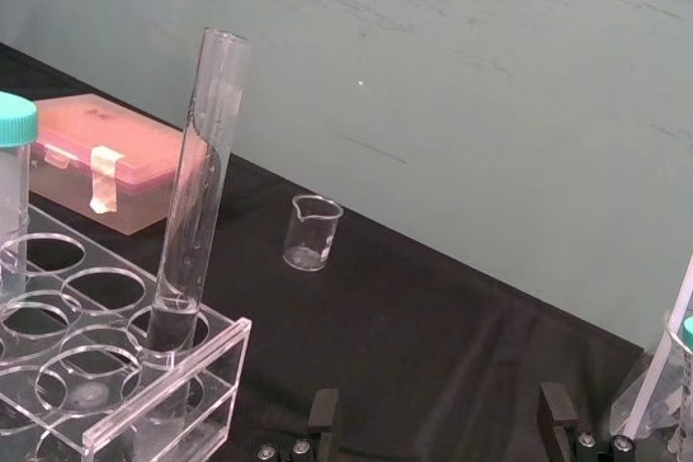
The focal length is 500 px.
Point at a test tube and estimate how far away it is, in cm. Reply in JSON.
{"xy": [224, 52], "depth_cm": 18.7}
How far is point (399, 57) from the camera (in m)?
0.726
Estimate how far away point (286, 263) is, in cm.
39.5
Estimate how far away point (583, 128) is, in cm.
67.7
